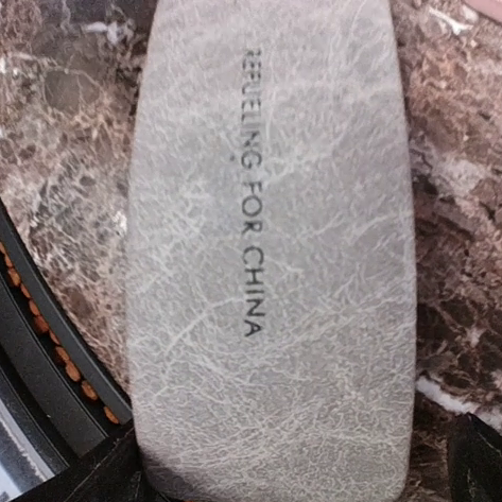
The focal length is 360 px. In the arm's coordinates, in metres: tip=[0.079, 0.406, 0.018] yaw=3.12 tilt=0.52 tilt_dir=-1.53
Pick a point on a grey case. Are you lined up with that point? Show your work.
Grey case: pixel (271, 291)
Where the gripper would land: (303, 440)
Gap right in the picture ≈ -0.006 m
Gap up in the picture ≈ 0.043 m
Picture right, in the arm's axes = (cos(yaw), sin(yaw)) = (cos(3.12), sin(3.12)) = (-1.000, 0.022)
Picture up, in the arm's axes = (-sin(yaw), cos(yaw)) = (-0.022, -1.000)
Move = gap right × picture right + gap up × picture up = -0.006 × (-1.000, 0.022) + 0.043 × (-0.022, -1.000) = (0.005, -0.043) m
New position = tip + move = (0.079, 0.406) + (0.005, -0.043) = (0.084, 0.363) m
Distance to move = √(0.005² + (-0.043)²) = 0.043 m
Lined up (within 0.02 m)? 0.043 ≥ 0.02, so no
